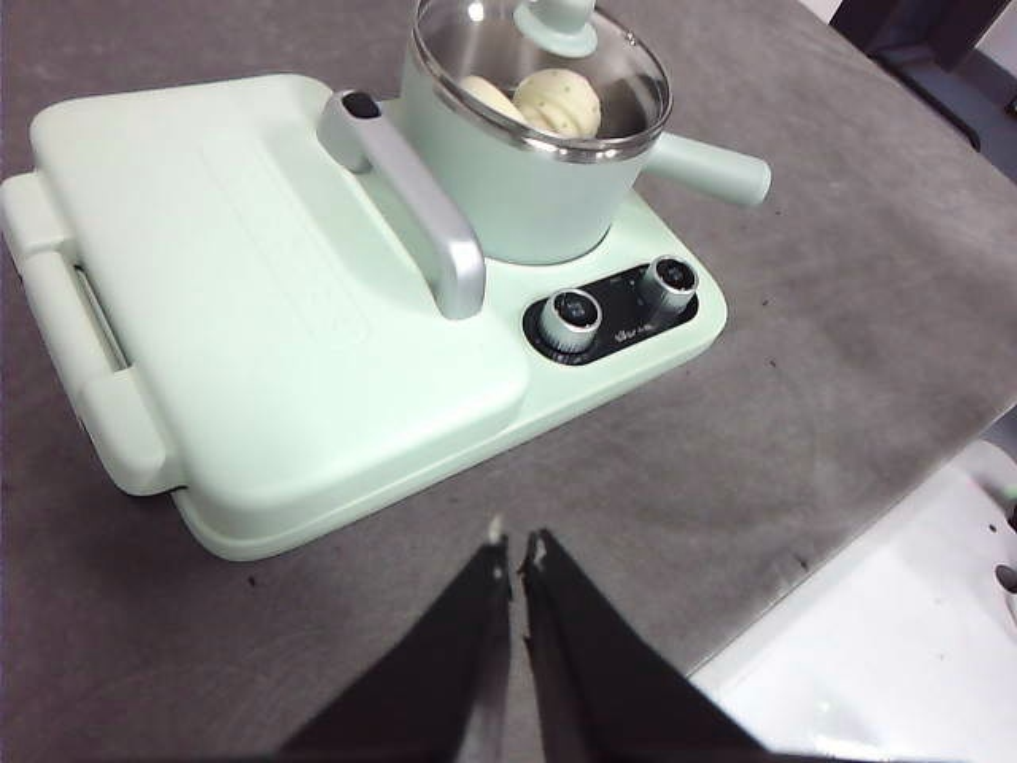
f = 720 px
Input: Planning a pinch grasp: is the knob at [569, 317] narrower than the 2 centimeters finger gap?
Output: no
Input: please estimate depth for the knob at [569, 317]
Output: roughly 40.8 centimeters
